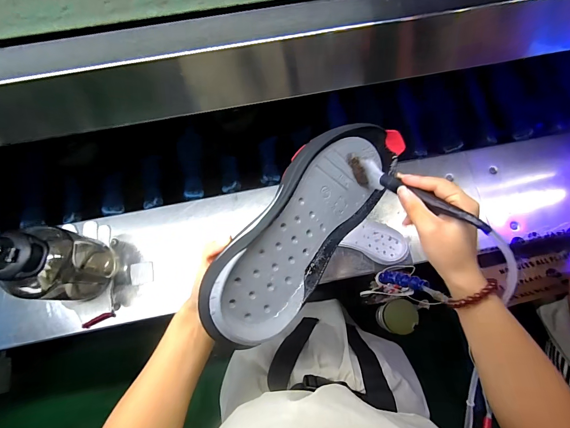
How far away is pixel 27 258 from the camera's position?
44.5 centimetres

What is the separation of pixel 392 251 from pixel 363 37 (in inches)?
17.10

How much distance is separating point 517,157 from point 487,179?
0.282 feet

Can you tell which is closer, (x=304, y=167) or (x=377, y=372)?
(x=304, y=167)

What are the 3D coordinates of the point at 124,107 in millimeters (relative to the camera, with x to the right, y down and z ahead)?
(-284, -188, 586)

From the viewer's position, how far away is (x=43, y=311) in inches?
22.57

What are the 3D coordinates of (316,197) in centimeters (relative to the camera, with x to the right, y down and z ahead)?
(3.6, -1.7, 34.8)

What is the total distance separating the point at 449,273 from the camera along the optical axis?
0.960 ft

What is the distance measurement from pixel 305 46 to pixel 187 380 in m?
0.68

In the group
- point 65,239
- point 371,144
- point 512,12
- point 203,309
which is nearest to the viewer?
point 203,309

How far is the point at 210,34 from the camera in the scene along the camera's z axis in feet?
1.03

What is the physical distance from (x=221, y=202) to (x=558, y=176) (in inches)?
29.35

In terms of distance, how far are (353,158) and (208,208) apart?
14.99 inches

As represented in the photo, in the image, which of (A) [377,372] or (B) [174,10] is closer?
(B) [174,10]

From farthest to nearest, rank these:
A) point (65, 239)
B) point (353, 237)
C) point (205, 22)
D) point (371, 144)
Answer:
point (353, 237), point (65, 239), point (371, 144), point (205, 22)

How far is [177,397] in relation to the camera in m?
0.30

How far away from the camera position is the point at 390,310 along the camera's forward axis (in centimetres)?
62.2

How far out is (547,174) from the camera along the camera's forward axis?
670mm

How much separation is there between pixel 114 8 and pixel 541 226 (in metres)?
0.82

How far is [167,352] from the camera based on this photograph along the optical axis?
31.9cm

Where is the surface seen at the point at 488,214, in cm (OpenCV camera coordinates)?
(45.2, 0.1, 67.2)

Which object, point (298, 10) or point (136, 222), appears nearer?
point (298, 10)

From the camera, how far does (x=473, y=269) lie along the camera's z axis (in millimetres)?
287
